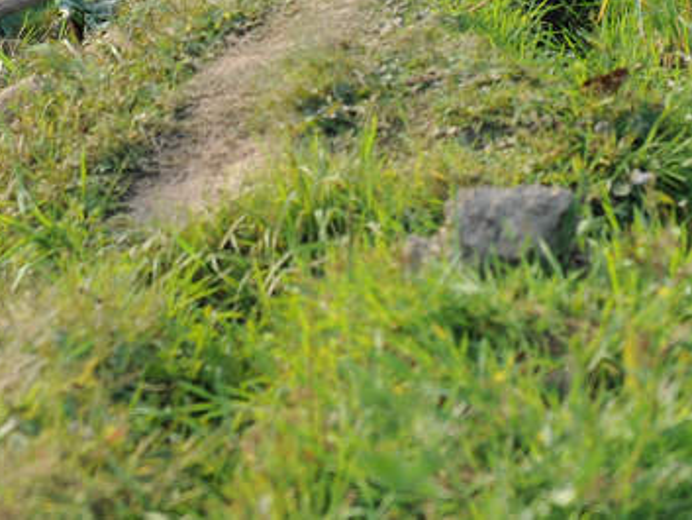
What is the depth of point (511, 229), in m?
7.637
